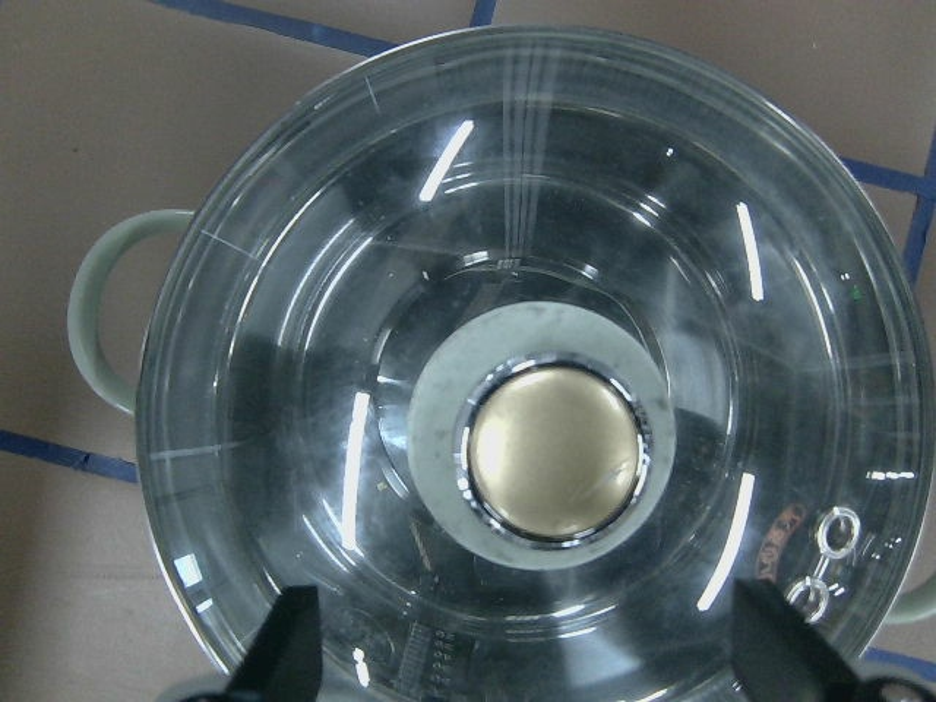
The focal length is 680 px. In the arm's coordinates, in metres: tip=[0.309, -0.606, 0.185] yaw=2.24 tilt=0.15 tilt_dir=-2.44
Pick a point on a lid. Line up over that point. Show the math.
Lid: pixel (433, 424)
Where the gripper would land: (499, 489)
Error right in the image ≈ -0.021 m
Error up in the image ≈ 0.042 m
Image right, in the arm's axes = (cos(yaw), sin(yaw)) = (cos(2.24), sin(2.24)) = (-0.620, 0.784)
Image up, in the arm's axes = (-sin(yaw), cos(yaw)) = (-0.784, -0.620)
Move = error right · image right + error up · image up = -0.021 · (-0.620, 0.784) + 0.042 · (-0.784, -0.620) = (-0.020, -0.043) m
Goal = tip + move = (0.309, -0.606) + (-0.020, -0.043) = (0.289, -0.649) m
Distance to move = √((-0.020)² + (-0.043)²) = 0.047 m
Lined up already (within 0.02 m)? 0.047 ≥ 0.02, so no
